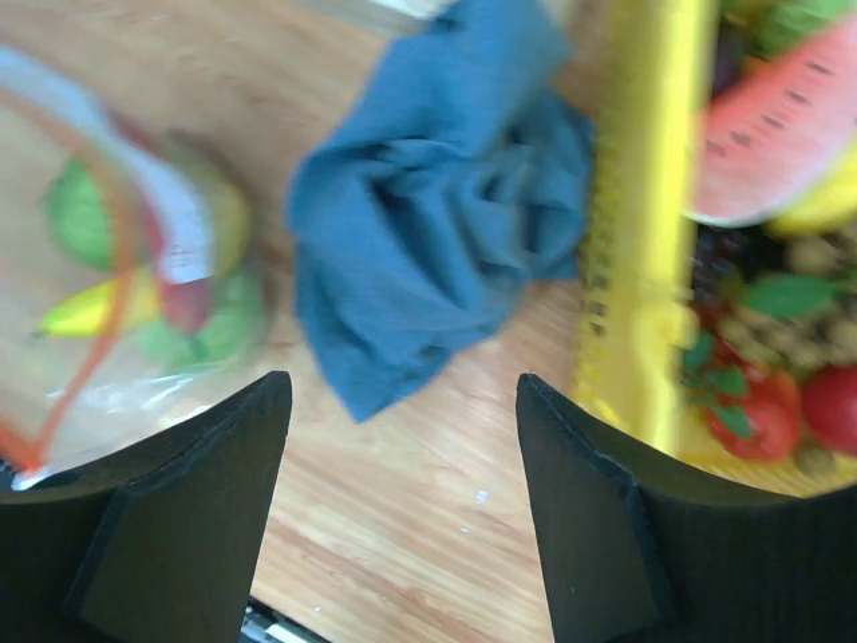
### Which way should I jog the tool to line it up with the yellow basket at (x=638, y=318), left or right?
right

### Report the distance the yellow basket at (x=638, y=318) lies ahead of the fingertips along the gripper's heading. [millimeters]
53

